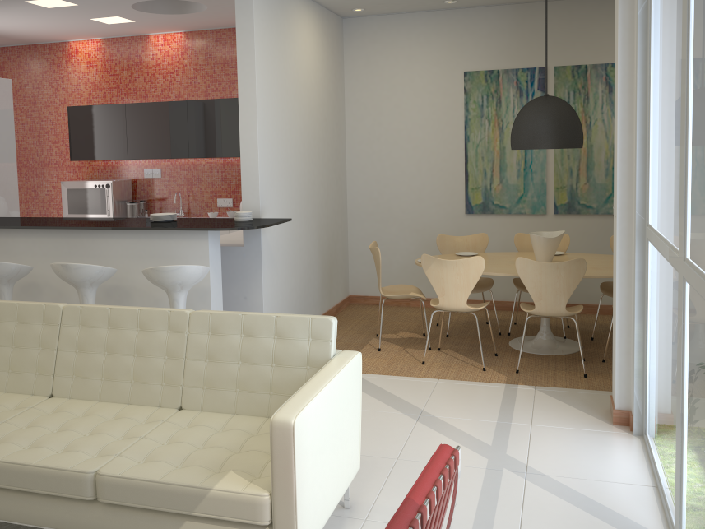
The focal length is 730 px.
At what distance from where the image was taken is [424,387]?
540 cm

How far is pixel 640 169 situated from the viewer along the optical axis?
4.24 m

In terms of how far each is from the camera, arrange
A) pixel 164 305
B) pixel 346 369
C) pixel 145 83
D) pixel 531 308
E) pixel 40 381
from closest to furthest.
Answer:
1. pixel 346 369
2. pixel 40 381
3. pixel 164 305
4. pixel 531 308
5. pixel 145 83

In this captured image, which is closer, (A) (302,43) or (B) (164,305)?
(B) (164,305)

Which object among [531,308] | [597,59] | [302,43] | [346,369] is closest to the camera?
[346,369]

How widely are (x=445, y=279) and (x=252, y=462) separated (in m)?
3.01

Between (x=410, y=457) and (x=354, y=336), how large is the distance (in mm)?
2727

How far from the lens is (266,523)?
2843mm

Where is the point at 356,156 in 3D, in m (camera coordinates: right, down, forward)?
(0.05, -1.20, 8.04)

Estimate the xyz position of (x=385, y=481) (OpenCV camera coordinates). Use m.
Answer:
(0.17, 1.14, 3.93)

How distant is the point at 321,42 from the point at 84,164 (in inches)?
147

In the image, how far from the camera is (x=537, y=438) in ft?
14.6

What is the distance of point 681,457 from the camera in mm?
3106

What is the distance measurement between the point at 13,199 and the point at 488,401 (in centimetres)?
497

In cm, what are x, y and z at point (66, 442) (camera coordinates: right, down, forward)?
(-131, 81, 335)

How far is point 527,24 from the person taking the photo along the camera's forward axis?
7.34 meters

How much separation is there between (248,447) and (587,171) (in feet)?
17.4

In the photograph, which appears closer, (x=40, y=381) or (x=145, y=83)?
(x=40, y=381)

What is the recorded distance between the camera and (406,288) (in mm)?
6751

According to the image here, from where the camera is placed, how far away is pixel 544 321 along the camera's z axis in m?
6.43

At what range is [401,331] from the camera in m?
7.07

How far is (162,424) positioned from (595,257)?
4.42 m

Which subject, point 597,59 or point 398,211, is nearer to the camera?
point 597,59
